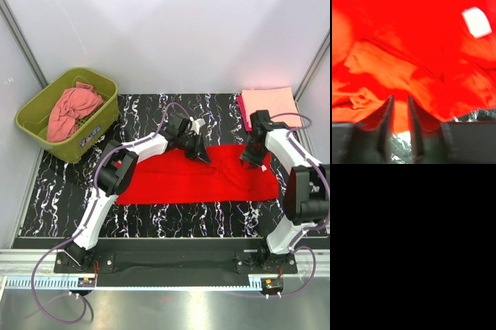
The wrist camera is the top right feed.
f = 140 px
Along the approach vector, what's the offset from the TCP to the small white label at pixel (476, 22)? Report lengths in cm. Roughly is fine. 6
Should the hand be moved left or right to match up with the small white label at pixel (476, 22)? right
